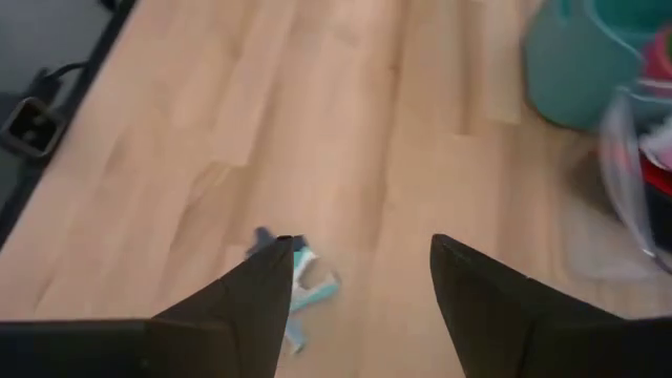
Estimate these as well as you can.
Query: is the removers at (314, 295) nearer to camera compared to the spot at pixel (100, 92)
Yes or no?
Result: Yes
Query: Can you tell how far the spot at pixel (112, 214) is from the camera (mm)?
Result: The spot at pixel (112, 214) sits about 328 mm away.
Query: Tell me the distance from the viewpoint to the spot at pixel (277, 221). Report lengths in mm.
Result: I'd estimate 321 mm.
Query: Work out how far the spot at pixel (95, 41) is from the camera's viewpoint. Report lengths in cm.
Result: 39.9 cm from the camera.
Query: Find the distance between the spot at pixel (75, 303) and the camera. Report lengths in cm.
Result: 29.8 cm or so.
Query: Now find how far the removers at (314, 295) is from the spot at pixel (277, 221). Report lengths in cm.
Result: Looks like 7.9 cm.
